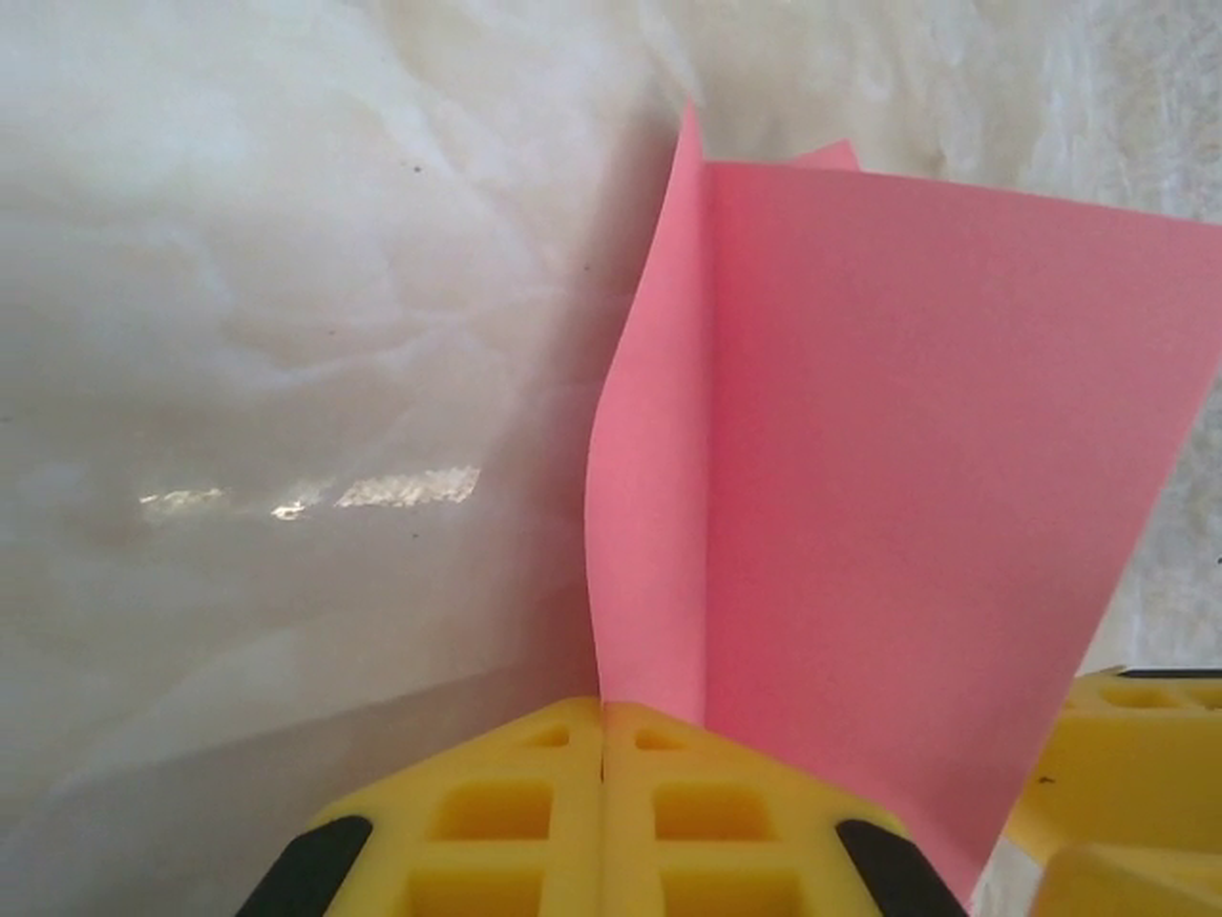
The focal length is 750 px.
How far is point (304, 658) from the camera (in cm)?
8.4
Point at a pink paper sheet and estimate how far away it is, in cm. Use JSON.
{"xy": [902, 400], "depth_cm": 9.7}
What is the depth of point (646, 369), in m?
0.111
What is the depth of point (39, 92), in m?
0.069
